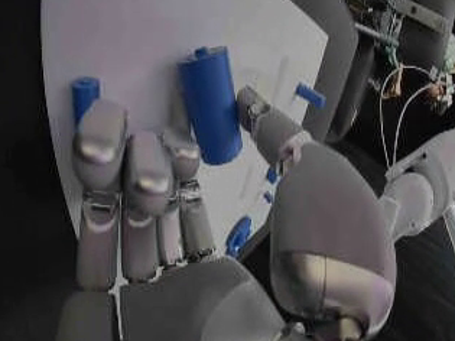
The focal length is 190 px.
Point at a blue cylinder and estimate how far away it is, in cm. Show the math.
Location: (210, 103)
Endpoints: (187, 110), (235, 103)
Apparent size = sqrt((235 - 187)^2 + (110 - 103)^2) = 49 px
Physical size ≈ 3.2 cm
Depth = focal length * physical size / apparent size = 190 * 3.2 / 49 = 12.4 cm
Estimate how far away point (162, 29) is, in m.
0.103
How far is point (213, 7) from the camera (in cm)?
11.9
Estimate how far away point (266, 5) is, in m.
0.152
